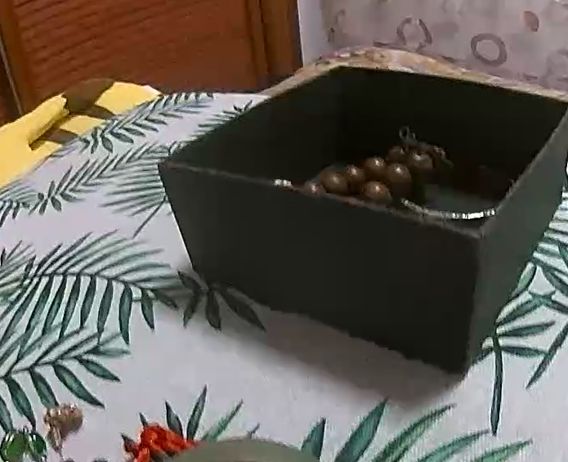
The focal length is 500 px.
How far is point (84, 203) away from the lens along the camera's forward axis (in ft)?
1.059

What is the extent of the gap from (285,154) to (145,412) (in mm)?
140

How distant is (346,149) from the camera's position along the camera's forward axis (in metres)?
0.280

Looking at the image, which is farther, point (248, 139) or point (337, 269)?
point (248, 139)

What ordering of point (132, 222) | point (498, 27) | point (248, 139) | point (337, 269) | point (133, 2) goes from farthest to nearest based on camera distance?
point (498, 27), point (133, 2), point (132, 222), point (248, 139), point (337, 269)

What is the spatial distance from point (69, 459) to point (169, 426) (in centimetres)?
3.9

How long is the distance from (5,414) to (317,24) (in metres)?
2.395

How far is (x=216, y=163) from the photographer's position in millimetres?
217

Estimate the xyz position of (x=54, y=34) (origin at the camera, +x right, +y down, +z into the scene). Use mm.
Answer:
(-458, -412, 876)

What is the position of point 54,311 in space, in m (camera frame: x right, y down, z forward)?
(-0.114, 0.032, 0.228)

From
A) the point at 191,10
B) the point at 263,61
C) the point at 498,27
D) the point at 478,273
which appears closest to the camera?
the point at 478,273

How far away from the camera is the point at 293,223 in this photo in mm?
162

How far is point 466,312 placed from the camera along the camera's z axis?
5.33 inches

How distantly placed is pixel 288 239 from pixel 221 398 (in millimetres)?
58

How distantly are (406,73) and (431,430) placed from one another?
0.177 metres

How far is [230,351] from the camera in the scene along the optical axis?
0.181 metres

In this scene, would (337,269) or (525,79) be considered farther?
(525,79)

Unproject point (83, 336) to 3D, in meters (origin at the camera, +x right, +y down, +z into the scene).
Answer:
(-0.089, 0.041, 0.207)

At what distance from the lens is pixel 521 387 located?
14.3 cm

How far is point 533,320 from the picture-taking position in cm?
16.7

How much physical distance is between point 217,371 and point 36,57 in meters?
0.920

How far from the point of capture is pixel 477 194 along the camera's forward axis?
0.237 meters

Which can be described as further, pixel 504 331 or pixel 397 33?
pixel 397 33
